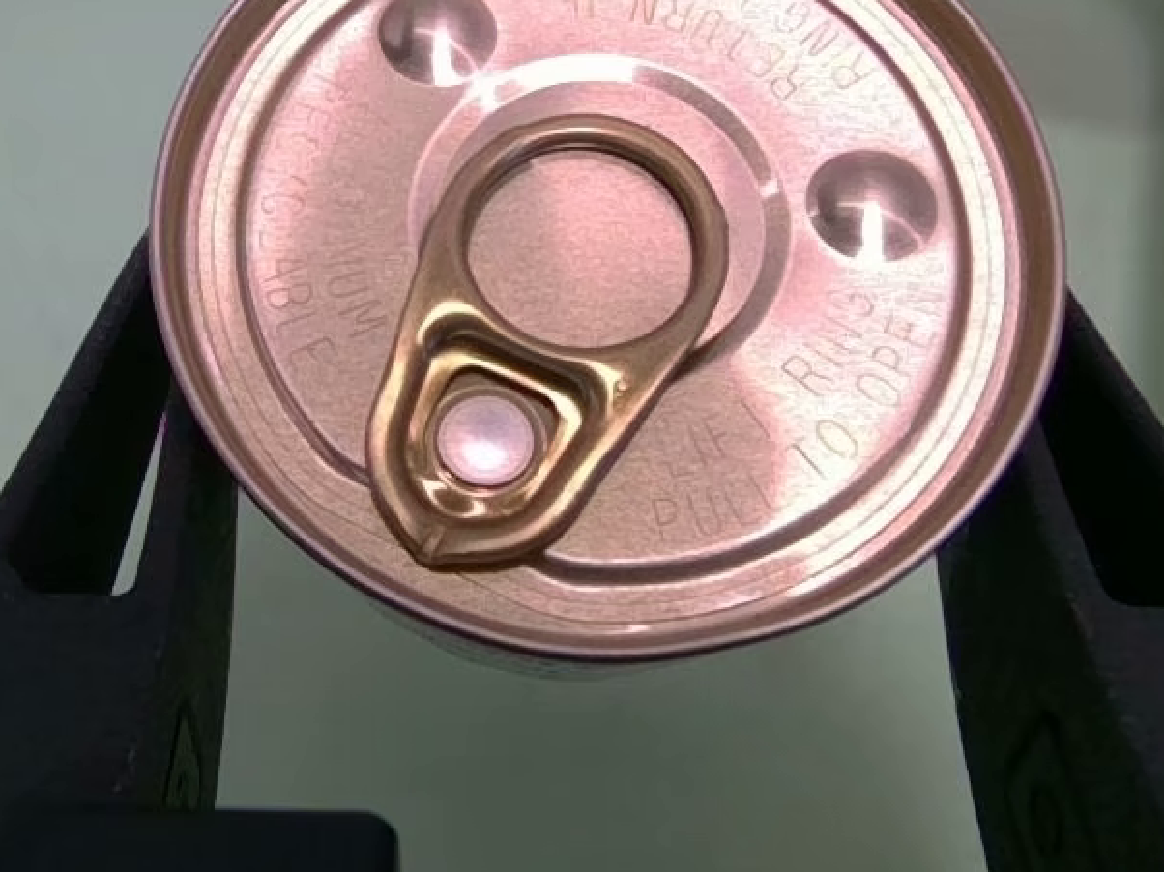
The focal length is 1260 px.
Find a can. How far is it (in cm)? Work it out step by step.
Pixel: (606, 238)
Endpoints: (166, 339), (1046, 163)
Span in pixels = √((1046 - 166)² + (339 - 163)²) = 897 px
Physical span ≈ 6.8 cm
Depth = focal length × physical span / span in pixels = 1260 × 6.8 / 897 = 9.6 cm
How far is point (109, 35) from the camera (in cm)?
24.5
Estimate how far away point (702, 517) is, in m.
0.087
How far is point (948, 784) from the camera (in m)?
0.153
